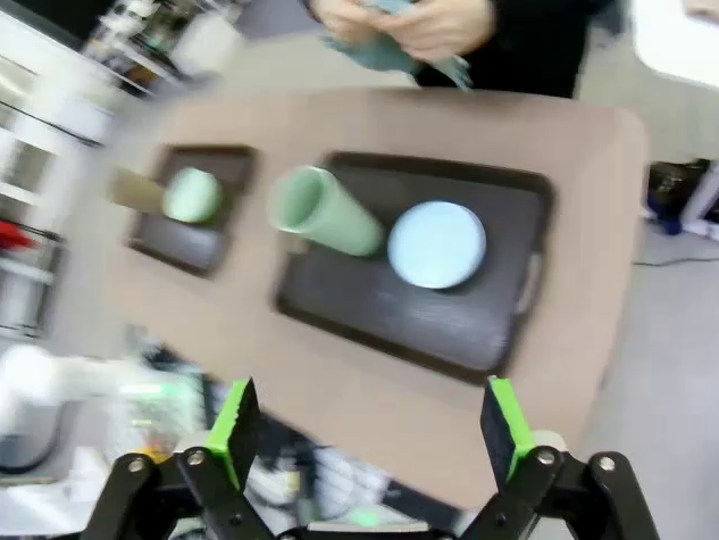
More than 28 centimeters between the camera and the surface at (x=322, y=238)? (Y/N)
Y
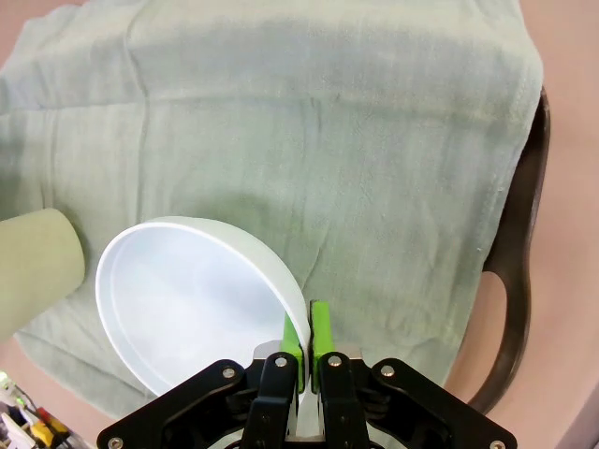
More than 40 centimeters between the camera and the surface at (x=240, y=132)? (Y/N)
N
